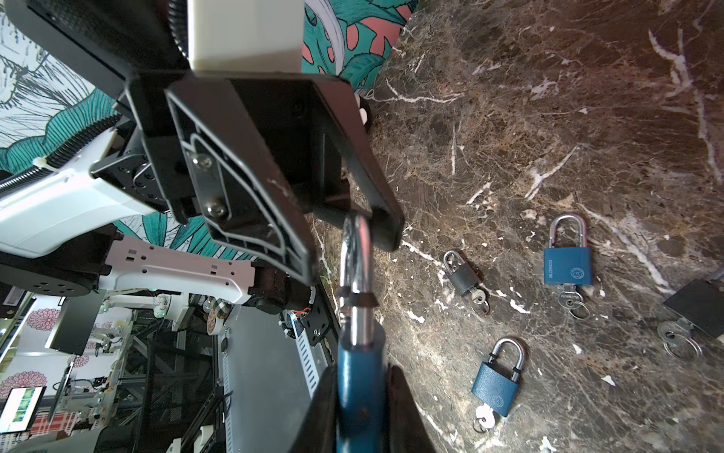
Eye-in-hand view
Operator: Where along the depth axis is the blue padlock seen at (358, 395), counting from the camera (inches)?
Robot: around 2.8 in
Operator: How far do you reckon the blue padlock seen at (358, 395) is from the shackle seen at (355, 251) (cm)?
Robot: around 3.8 cm
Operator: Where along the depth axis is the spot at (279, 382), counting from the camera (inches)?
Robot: around 22.4 in
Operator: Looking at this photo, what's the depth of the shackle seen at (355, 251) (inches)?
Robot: around 3.0 in
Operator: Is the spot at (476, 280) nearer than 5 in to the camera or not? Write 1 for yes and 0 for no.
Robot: 0
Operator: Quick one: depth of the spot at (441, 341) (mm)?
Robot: around 335 mm
